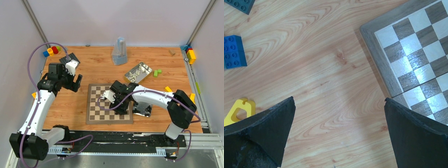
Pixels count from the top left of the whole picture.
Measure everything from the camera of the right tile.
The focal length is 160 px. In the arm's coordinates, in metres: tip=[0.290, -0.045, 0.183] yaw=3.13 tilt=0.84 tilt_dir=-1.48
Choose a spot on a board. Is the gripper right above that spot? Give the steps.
Board: at (438, 48)
Going straight down, the gripper lands at: (349, 85)
Offset right in the image ≈ 0.157 m
Offset up in the image ≈ 0.071 m
Image right, in the arm's axes = (cos(yaw), sin(yaw)) = (cos(3.13), sin(3.13)) = (-1.000, 0.012)
Image up, in the arm's axes = (-sin(yaw), cos(yaw)) = (-0.012, -1.000)
Move = offset right · image right + offset up · image up = 0.157 · (-1.000, 0.012) + 0.071 · (-0.012, -1.000) = (-0.158, -0.069) m
Goal = tip + move = (0.290, -0.045) + (-0.158, -0.069) = (0.132, -0.114) m
Distance to move = √((-0.158)² + (-0.069)²) = 0.172 m
Lined up (within 0.02 m)? 0.172 ≥ 0.02, so no
